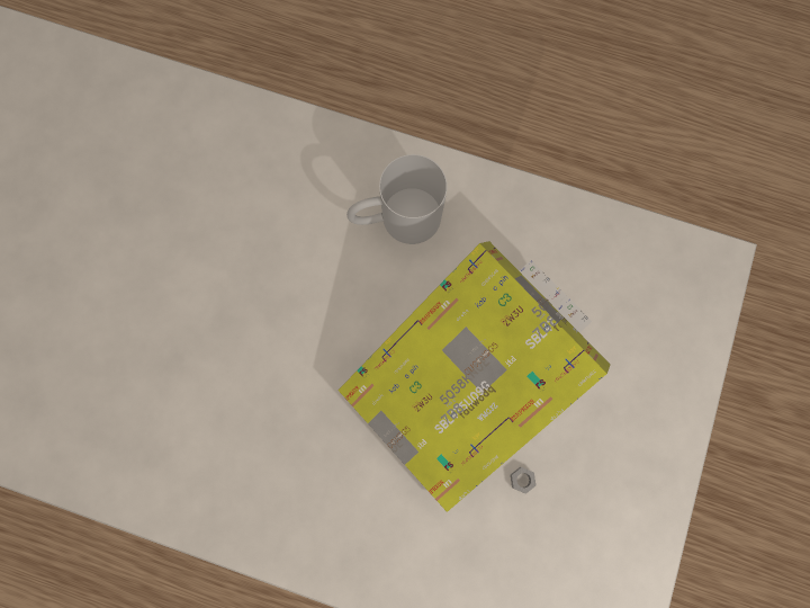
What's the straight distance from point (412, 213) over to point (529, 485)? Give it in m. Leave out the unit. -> 0.354
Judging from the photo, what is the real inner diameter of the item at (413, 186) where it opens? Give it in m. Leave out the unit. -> 0.073
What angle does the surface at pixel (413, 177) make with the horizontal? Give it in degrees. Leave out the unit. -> 89
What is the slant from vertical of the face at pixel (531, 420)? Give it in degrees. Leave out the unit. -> 61
